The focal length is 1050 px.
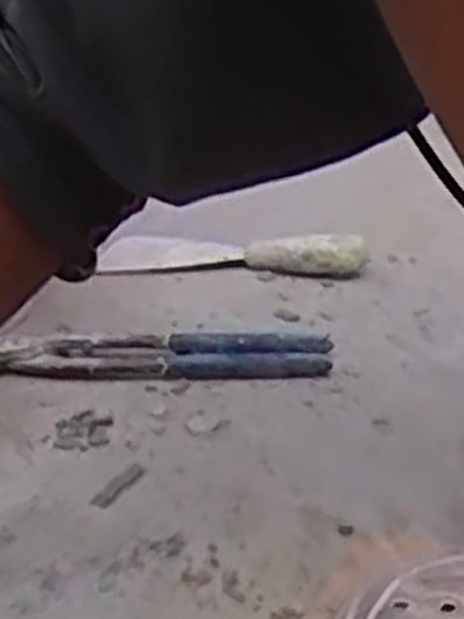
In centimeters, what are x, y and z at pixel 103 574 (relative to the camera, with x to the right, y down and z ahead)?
(-6.3, 12.9, 50.4)

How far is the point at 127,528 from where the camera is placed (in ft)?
1.764

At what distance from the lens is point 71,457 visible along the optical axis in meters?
0.602

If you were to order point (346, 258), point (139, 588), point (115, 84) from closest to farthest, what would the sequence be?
point (115, 84) < point (139, 588) < point (346, 258)

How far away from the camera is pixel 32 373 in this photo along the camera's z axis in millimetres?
669

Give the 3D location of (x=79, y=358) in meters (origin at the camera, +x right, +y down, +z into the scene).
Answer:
(-0.097, 0.032, 0.673)

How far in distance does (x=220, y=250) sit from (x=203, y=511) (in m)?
0.303

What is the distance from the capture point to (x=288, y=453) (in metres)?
0.584

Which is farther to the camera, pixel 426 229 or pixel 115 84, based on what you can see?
pixel 426 229

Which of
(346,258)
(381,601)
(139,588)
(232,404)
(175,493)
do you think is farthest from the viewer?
(346,258)

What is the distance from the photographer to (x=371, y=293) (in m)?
0.759

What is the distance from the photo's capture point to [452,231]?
2.681 ft

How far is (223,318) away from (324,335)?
0.281 ft

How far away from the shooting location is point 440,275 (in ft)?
2.568

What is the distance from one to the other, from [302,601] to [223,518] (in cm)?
7.6

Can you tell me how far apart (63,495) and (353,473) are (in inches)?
6.23

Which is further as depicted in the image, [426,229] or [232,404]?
[426,229]

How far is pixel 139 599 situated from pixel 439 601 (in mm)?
150

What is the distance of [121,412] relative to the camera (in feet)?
2.089

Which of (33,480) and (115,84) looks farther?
(33,480)

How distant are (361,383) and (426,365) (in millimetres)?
50

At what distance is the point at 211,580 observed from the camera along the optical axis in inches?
19.46

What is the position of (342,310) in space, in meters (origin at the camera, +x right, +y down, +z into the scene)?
(0.076, 0.001, 0.737)
